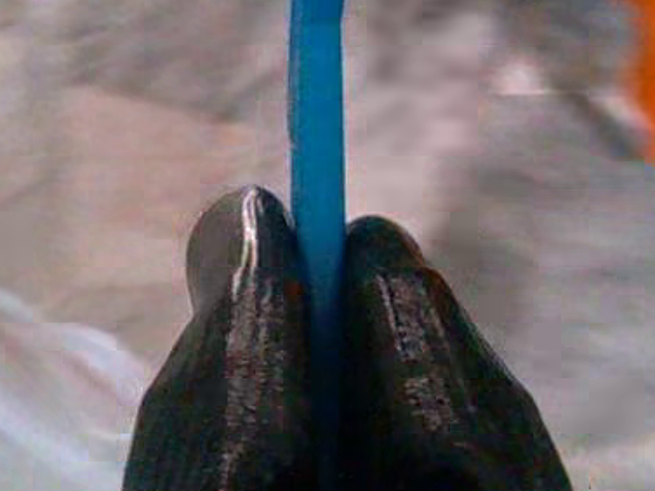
Input: i need the depth for the surface at <464, 205>
Tell me briefly.
Output: Depth: 882 millimetres.
Input: Estimate the real-world distance between the surface at <320, 51> and the surface at <398, 70>. Tell me briefly.
Output: Looks like 958 millimetres.
Input: Find the distance between the surface at <405, 137> and the camera. Answer in a sentence.
Output: It's about 940 millimetres away.
Input: Which object, the surface at <320, 51> or the surface at <25, 273>, has more distance to the camera? Answer in a sentence.
Output: I think the surface at <25, 273>.
